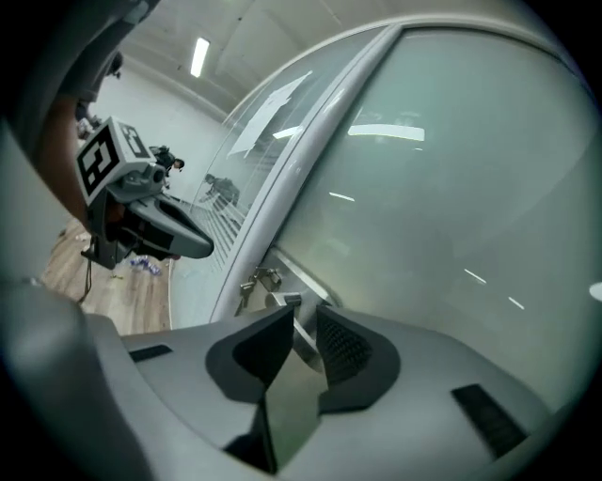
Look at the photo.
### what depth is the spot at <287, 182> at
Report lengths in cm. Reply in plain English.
26 cm, roughly.

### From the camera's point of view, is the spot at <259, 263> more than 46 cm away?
no

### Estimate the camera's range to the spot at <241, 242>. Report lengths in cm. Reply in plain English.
About 27 cm from the camera.

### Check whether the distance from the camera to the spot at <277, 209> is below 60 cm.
yes

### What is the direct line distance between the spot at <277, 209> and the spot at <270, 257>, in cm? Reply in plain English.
Close to 9 cm.

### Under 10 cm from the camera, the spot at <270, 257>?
no

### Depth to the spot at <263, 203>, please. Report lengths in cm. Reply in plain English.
26 cm from the camera.

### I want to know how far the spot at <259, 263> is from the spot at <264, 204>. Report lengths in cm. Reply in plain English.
About 12 cm, straight-line.

